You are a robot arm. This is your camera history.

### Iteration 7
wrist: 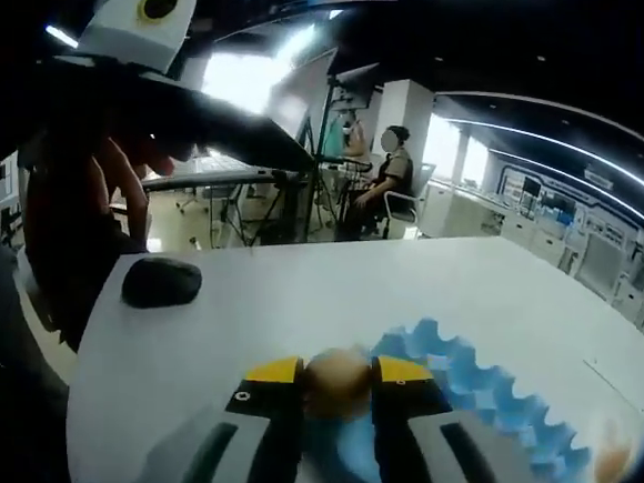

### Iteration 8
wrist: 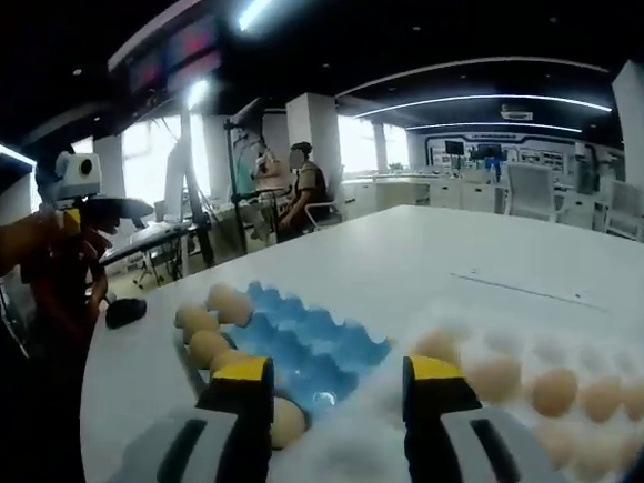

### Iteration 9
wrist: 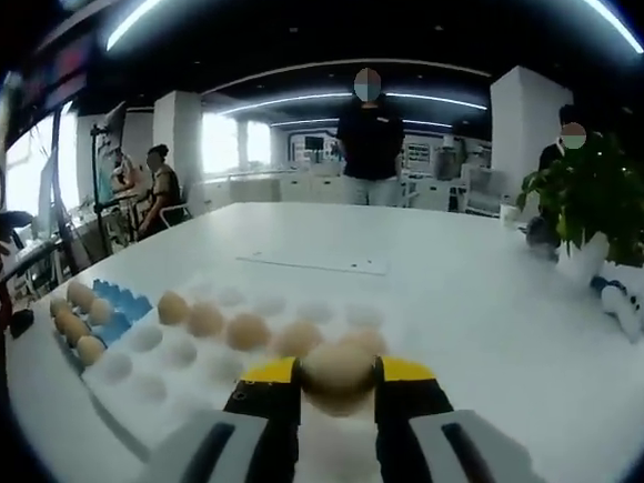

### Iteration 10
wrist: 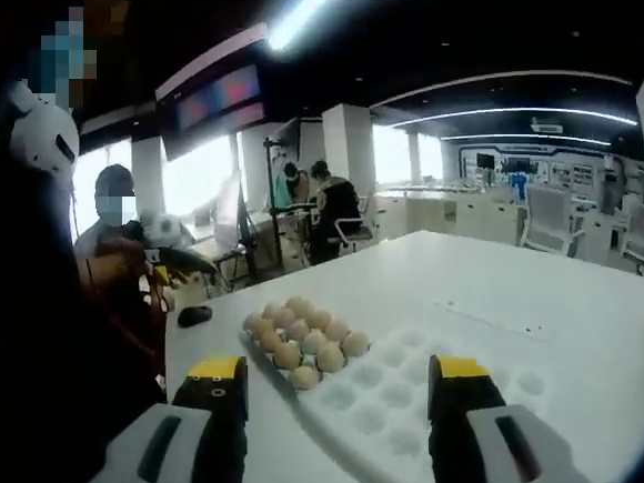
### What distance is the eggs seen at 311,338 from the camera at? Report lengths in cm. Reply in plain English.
Close to 35.2cm.

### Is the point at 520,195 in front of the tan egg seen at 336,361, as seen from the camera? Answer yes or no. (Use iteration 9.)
no

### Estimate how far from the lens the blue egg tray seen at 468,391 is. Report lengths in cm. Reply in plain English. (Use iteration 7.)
It's about 11.4cm away.

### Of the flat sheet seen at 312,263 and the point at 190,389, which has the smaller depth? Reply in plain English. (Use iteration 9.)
The point at 190,389 is nearer.

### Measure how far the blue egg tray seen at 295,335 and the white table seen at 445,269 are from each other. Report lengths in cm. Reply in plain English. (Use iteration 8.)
About 28.8cm apart.

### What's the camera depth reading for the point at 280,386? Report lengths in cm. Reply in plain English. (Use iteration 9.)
About 7.6cm from the camera.

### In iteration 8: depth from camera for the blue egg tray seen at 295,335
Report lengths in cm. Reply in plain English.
Somewhere near 20.8cm.

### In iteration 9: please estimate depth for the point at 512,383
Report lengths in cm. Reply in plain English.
Maybe 13.7cm.

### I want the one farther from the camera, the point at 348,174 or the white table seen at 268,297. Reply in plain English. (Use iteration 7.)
The point at 348,174 is the farther one.

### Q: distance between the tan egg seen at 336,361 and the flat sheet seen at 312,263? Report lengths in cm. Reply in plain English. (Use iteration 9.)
Straight line: 32.2cm.

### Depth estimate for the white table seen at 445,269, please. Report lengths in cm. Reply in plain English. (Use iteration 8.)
Close to 36.3cm.

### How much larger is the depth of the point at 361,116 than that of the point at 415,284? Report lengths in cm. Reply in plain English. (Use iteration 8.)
About 489.4cm.

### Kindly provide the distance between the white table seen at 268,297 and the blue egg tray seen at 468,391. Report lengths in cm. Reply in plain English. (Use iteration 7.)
It comes to 21.3cm.

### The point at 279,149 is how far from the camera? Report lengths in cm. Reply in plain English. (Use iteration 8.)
Estimated at 475.1cm.

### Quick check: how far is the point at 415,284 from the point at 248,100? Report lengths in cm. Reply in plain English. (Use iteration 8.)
approx 475.4cm

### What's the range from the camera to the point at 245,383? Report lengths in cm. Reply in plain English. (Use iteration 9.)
7.7cm or so.

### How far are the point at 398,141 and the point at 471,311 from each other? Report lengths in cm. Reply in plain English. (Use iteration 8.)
It's about 636.5cm.

